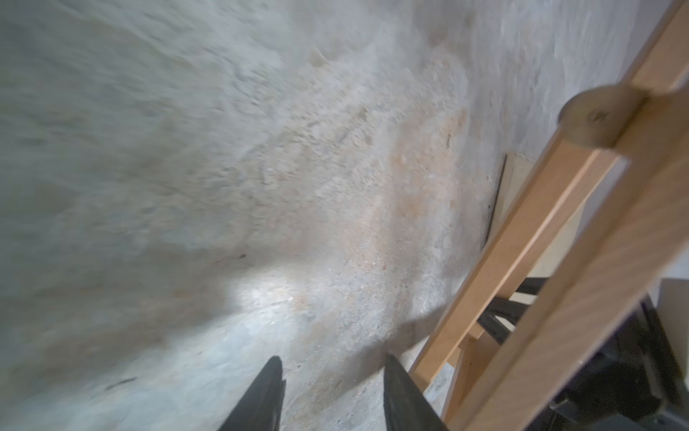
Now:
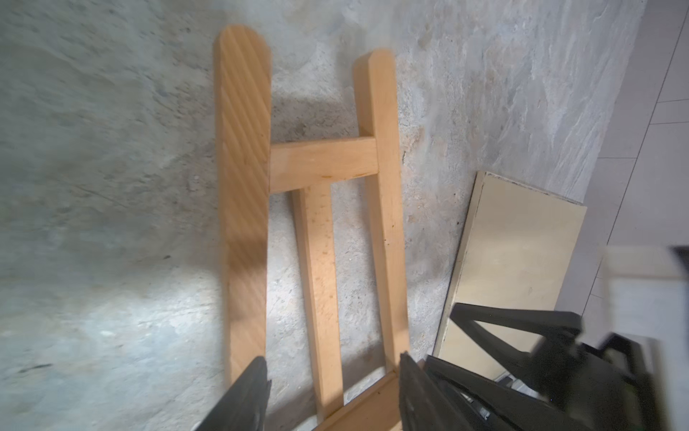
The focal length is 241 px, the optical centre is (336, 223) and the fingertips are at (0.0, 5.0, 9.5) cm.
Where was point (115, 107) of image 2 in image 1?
[196, 94]
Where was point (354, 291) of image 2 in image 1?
[402, 281]
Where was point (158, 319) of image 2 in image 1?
[234, 322]
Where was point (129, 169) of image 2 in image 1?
[208, 163]
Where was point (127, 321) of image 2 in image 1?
[206, 326]
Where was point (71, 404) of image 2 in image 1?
[154, 418]
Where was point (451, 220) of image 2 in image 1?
[483, 204]
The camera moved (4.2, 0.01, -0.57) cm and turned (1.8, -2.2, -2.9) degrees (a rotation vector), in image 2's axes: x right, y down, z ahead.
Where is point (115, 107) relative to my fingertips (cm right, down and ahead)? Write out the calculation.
Match in image 1: (196, 94)
Lens distortion: small
Corrected for the turn = (196, 94) rotated by (-1.8, 2.2, 2.9) degrees = (216, 100)
Shift in x = 216 − 115 = 101 px
Pixels from centre = 216 − 336 = -120 px
Depth = (focal length × move right − pixels from centre × move ahead) / shift = (241 × 4.2 − (-120) × (-0.57)) / 101 = (1012.2 − 68.4) / 101 = 943.8 / 101 = 9.3 cm
Right of the camera ≈ -8.5 cm
Down from the camera ≈ -4.2 cm
Offset = (right, down, depth) − fingertips = (-8.5, -4.2, 9.3) − (0.0, 5.0, 9.5) = (-8.5, -9.2, -0.2) cm
Would the fingertips close on that exact spot? no
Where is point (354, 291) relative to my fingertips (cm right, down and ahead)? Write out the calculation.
Match in image 1: (402, 281)
Lens distortion: small
Corrected for the turn = (402, 281) rotated by (-1.8, 2.2, 2.9) degrees = (409, 293)
Shift in x = 409 − 354 = 55 px
Pixels from centre = 409 − 336 = 73 px
Depth = (focal length × move right − pixels from centre × move ahead) / shift = (241 × 4.2 − 73 × (-0.57)) / 55 = (1012.2 − (-41.61)) / 55 = 1053.81 / 55 = 19.2 cm
Right of the camera ≈ 1.4 cm
Down from the camera ≈ 5.1 cm
Offset = (right, down, depth) − fingertips = (1.4, 5.1, 19.2) − (0.0, 5.0, 9.5) = (1.4, 0.1, 9.7) cm
Would the fingertips close on that exact spot? no
